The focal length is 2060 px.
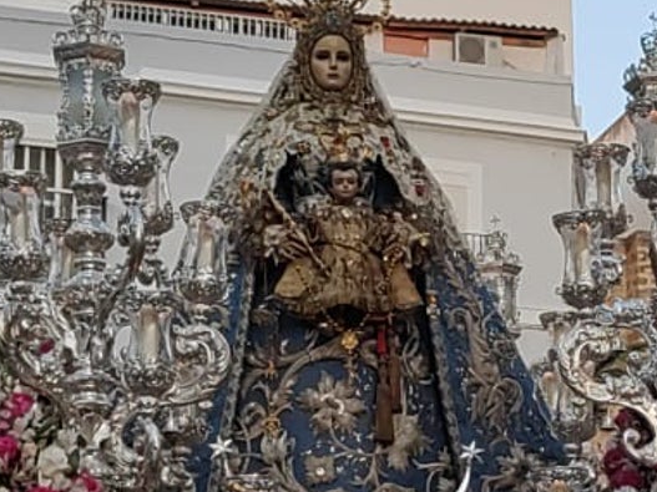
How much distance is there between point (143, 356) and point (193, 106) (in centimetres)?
1435

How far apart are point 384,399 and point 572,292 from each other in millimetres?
996

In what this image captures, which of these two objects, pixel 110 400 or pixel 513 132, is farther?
pixel 513 132

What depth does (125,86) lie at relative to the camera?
8343 millimetres

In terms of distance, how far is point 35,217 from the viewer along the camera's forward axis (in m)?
8.07

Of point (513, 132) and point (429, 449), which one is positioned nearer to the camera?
point (429, 449)

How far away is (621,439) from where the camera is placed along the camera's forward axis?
30.7 feet

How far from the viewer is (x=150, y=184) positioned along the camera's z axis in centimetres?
852

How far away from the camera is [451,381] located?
940 cm

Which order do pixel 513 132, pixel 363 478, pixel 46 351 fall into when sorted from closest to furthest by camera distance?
1. pixel 46 351
2. pixel 363 478
3. pixel 513 132

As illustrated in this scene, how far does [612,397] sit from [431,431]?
3.07 feet

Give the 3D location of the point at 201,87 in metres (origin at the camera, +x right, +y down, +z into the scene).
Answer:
(-1.36, -1.70, 22.14)

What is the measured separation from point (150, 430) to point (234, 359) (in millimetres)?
1097

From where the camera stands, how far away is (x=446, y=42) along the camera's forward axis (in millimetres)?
25376

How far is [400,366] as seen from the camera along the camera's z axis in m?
9.51

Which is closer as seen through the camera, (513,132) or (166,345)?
(166,345)

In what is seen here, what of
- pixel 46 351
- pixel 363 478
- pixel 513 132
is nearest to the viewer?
pixel 46 351

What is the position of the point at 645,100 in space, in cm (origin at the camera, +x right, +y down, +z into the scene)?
(139, -64, 912)

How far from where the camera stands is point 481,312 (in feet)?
31.3

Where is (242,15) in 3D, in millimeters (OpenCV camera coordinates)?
(-1017, -2723, 24407)

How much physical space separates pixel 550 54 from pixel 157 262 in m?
17.0

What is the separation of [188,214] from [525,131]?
1446 cm

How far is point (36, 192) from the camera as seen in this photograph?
809cm
